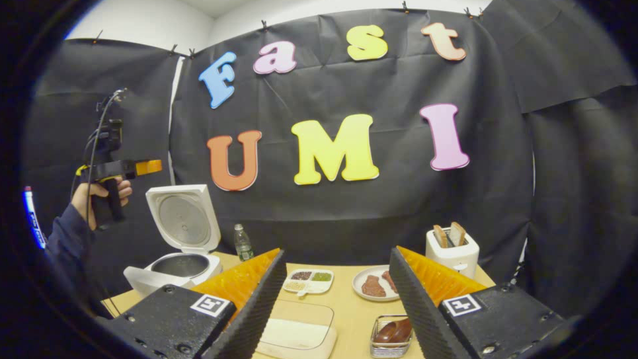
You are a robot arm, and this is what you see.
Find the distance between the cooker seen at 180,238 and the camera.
59 cm.
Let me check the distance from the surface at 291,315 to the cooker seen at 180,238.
46 cm.
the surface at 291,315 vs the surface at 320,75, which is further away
The surface at 320,75.
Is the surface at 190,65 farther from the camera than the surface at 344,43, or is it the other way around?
The surface at 190,65.
